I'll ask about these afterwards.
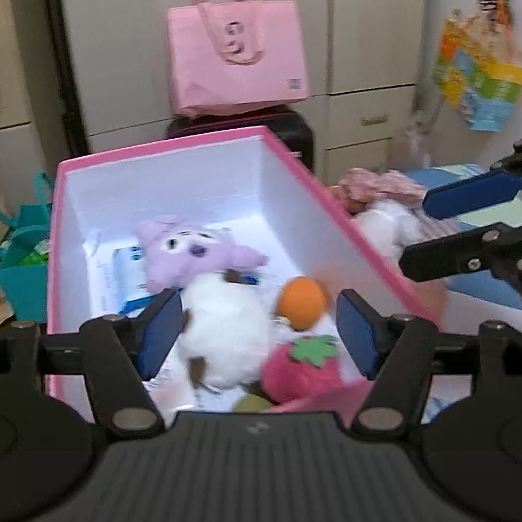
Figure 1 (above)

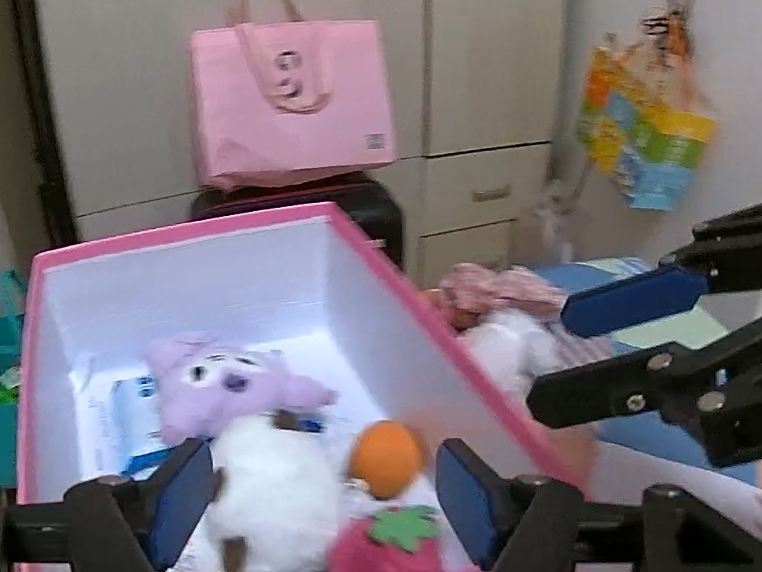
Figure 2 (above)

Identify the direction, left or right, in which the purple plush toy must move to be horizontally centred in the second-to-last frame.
Right
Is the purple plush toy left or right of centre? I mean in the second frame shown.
Left
